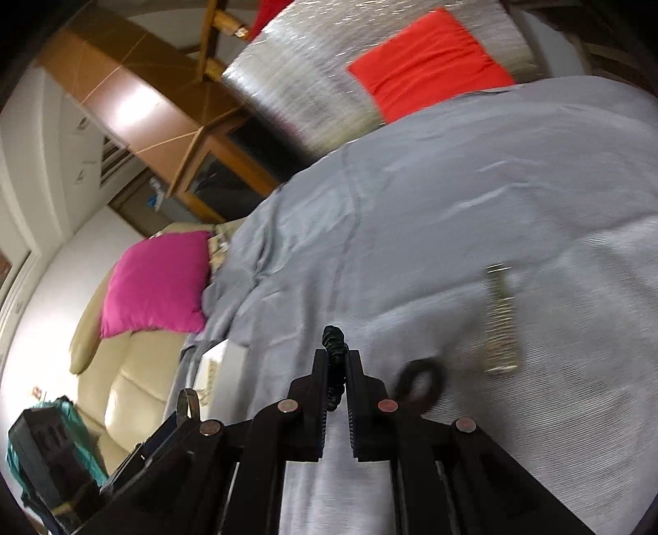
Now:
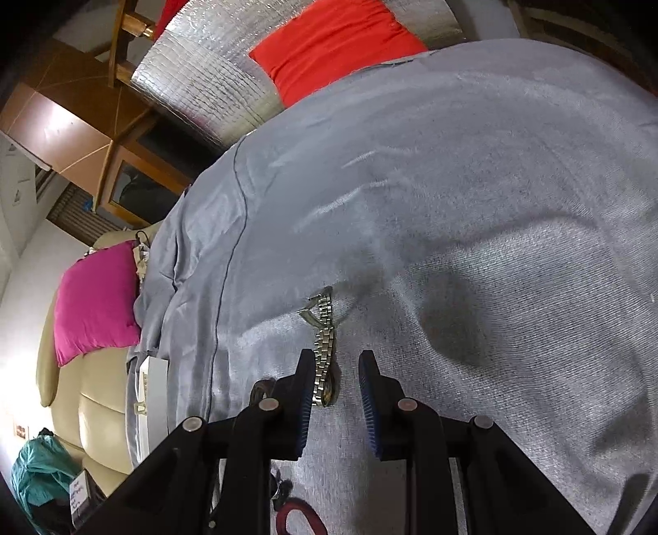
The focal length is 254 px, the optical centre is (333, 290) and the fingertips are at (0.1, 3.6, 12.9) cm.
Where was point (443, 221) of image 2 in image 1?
[584, 214]
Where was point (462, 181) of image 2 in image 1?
[589, 186]
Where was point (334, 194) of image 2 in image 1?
[478, 191]
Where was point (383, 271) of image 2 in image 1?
[551, 250]
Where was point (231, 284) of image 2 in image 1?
[351, 273]
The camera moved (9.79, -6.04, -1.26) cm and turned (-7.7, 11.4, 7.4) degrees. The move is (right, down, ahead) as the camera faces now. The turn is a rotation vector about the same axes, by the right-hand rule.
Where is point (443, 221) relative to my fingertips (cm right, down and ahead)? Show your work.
Match in image 1: (584, 214)
Lens distortion: too large to triangulate
Depth by eye ≈ 16.9 cm
Right of the camera ≈ 8.1 cm
Down from the camera ≈ -5.1 cm
Offset = (right, down, depth) - fingertips = (8.1, -5.1, 16.9) - (0.1, 3.6, 12.9) = (8.0, -8.7, 4.0) cm
Would the fingertips close on that exact spot? no
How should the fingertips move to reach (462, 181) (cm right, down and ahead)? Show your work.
Match in image 1: (589, 186)
Lens distortion: too large to triangulate
Depth by eye ≈ 17.1 cm
Right of the camera ≈ 10.4 cm
Down from the camera ≈ -8.7 cm
Offset = (right, down, depth) - fingertips = (10.4, -8.7, 17.1) - (0.1, 3.6, 12.9) = (10.3, -12.3, 4.2) cm
Would the fingertips close on that exact spot? no
